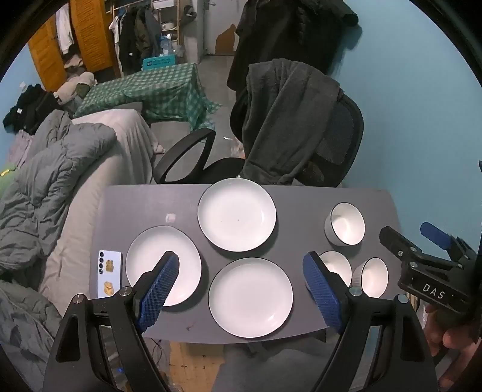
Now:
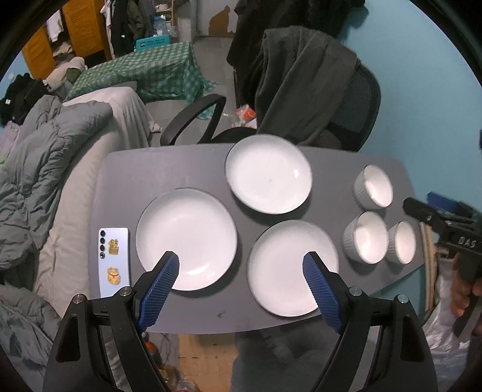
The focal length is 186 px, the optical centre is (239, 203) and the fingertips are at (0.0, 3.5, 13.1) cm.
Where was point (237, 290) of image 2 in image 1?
[202, 310]
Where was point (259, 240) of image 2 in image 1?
[220, 273]
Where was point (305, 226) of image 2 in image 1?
[264, 263]
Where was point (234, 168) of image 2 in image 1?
[206, 209]
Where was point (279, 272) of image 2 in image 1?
[238, 300]
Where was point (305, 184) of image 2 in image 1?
[269, 224]
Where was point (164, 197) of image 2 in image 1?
[148, 231]
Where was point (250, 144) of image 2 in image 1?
[223, 187]
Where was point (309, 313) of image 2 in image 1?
[265, 336]
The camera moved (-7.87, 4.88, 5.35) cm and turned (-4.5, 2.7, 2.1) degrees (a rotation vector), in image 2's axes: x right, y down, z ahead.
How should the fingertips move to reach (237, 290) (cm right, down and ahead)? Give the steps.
Match in image 1: (202, 310)
Lens distortion: too large to triangulate
Depth: about 27.6 cm
Right of the camera: about -0.4 cm
Down from the camera: about 14.0 cm
Offset = (right, down, depth) - fingertips = (-0.4, 14.0, 27.6) - (0.0, 3.5, 13.1) = (-0.4, 10.5, 14.5) cm
Between the fingers? no
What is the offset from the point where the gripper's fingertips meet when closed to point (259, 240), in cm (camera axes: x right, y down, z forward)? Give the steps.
Match in image 1: (220, 273)
Lens distortion: small
Without the rotation = (220, 273) rotated by (4.5, -2.7, -2.1) degrees = (214, 258)
Disparity in x = 214 - 259 = -45 px
Pixels from centre = 214 - 239 = -25 px
Depth = (focal length * move right - pixels from centre * move ahead) / disparity = (186 * (-7.87) - (-25) * 5.35) / (-45) = (-1463.82 - (-133.75)) / (-45) = -1330.07 / (-45) = 29.6 cm
Right of the camera = (x - centre x) * depth / focal length = (259 - 239) * 29.6 / 186 = 3.2 cm
Down from the camera = (y - centre y) * depth / focal length = (240 - 203) * 29.6 / 186 = 5.9 cm
Offset = (right, down, depth) - fingertips = (3.2, 5.9, 29.6) - (0.0, 3.5, 13.1) = (3.2, 2.4, 16.5) cm
Between the fingers? no
